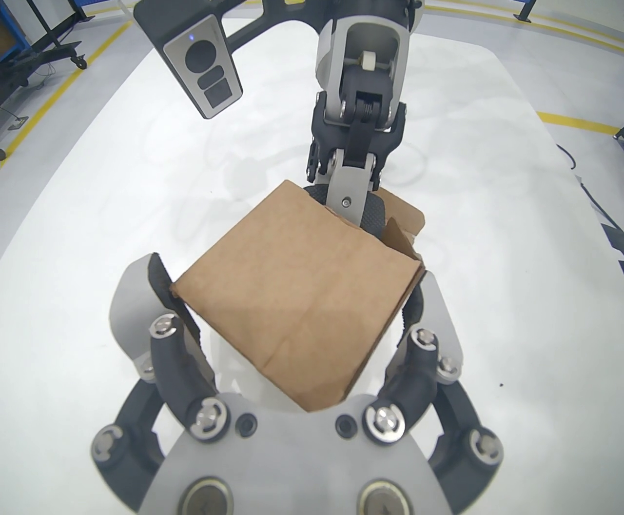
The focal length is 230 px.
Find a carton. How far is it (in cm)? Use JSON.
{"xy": [292, 312], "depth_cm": 9.4}
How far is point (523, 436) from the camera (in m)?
0.137
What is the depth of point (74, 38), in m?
1.928
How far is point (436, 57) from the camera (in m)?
0.361
